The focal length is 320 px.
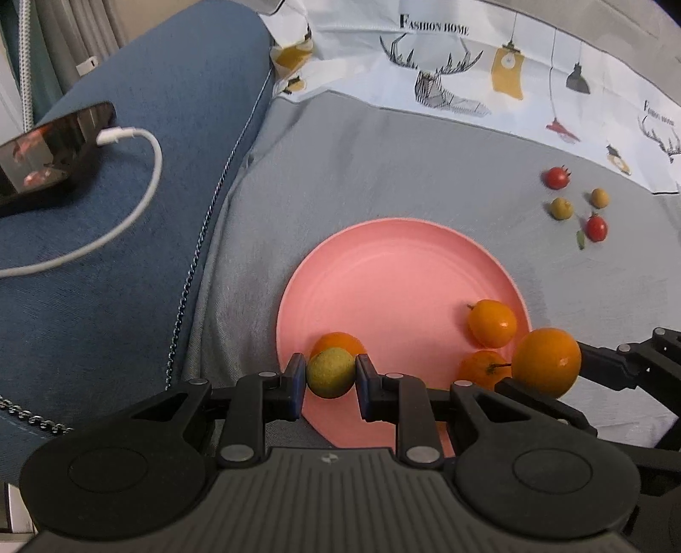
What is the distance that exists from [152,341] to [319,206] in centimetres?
19.2

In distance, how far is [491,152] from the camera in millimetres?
356

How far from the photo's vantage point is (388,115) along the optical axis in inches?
15.02

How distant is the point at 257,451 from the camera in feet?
0.200

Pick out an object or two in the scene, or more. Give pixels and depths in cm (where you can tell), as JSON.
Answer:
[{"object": "blue cushion", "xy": [149, 213]}, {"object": "phone", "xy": [55, 149]}, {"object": "small yellow-green fruit", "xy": [329, 370], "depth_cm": 13.2}, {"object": "pink plate", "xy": [396, 264], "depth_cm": 26.1}]

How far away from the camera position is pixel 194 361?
0.207 metres

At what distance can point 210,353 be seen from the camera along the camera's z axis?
0.687 feet

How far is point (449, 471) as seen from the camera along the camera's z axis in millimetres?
54

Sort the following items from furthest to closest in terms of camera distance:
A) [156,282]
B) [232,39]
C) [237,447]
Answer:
[232,39]
[156,282]
[237,447]

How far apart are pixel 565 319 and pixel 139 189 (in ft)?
1.188

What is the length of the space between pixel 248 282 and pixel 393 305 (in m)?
0.114

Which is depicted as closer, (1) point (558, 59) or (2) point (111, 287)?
(2) point (111, 287)

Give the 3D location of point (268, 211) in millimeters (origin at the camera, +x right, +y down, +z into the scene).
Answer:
(-58, -67, 277)

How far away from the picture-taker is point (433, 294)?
25.0cm

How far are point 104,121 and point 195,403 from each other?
16.4 cm

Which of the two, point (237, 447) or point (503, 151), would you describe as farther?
point (503, 151)

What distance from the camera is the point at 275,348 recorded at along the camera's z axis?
8.58 inches

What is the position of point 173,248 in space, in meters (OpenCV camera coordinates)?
(-0.111, -0.026, 0.200)
